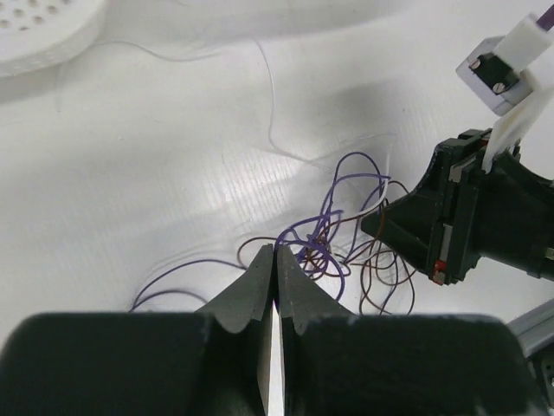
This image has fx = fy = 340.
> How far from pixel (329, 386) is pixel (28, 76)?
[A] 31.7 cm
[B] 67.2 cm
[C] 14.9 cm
[A]
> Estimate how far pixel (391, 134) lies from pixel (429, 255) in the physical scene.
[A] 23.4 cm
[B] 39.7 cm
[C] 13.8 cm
[C]
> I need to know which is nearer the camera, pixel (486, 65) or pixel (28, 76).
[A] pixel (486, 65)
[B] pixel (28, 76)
[A]
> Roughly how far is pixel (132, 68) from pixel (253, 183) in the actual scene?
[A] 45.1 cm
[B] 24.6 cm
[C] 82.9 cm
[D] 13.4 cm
[D]
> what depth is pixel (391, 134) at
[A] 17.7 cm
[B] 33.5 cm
[B]
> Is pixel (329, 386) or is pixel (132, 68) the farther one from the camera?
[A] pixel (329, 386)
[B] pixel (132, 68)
[B]
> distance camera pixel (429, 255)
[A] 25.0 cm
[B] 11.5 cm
[A]
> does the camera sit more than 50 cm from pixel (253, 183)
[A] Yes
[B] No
[B]
